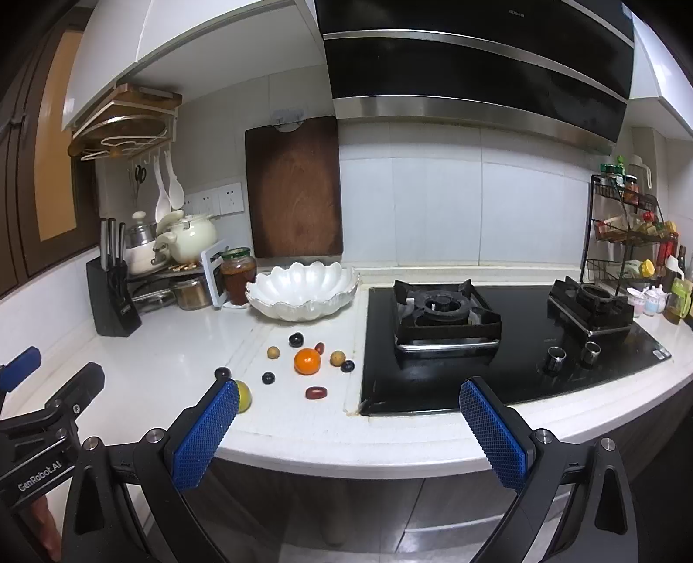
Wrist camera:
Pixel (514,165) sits 62 cm from the camera.
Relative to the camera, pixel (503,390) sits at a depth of 33 cm.
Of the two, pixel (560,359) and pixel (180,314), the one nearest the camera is pixel (560,359).
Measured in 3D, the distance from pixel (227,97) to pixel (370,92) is 46 cm.
